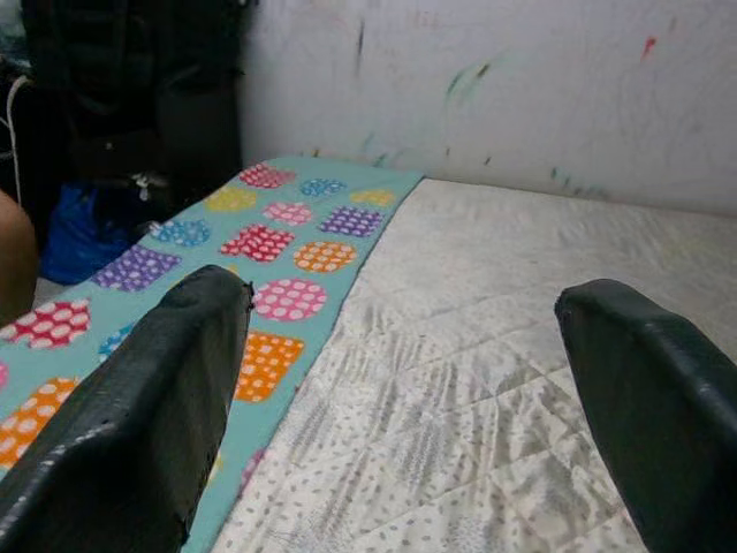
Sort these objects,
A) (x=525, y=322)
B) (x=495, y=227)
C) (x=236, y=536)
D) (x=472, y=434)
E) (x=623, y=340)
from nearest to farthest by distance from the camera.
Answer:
(x=623, y=340)
(x=236, y=536)
(x=472, y=434)
(x=525, y=322)
(x=495, y=227)

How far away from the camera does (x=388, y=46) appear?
1282 mm

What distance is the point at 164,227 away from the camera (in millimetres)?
1022

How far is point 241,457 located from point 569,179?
3.725 ft

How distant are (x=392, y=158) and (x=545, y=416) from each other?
97.9 cm

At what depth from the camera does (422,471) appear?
522mm

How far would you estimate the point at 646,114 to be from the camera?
1179mm

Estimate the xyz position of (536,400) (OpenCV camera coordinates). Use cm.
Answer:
(22.5, 17.1, 62.2)

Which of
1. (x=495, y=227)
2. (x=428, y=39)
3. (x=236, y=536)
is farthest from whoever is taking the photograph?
(x=428, y=39)

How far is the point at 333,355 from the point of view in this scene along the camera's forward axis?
0.690 metres

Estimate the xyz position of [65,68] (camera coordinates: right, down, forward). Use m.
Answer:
(-0.717, -0.483, 1.128)

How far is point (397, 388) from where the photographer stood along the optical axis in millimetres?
632

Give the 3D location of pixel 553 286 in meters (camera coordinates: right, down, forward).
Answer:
(0.347, 0.028, 0.872)

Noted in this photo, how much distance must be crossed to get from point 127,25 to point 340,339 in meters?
0.867

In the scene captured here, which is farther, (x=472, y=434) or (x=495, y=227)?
(x=495, y=227)

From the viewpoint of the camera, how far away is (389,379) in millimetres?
647

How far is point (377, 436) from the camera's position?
1.848 feet

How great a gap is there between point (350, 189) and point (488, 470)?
0.864 meters

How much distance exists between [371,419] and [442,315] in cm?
25.9

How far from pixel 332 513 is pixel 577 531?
24.5 centimetres

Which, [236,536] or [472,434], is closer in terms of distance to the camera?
[236,536]

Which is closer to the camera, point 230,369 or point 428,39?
point 230,369

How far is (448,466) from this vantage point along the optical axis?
0.529m
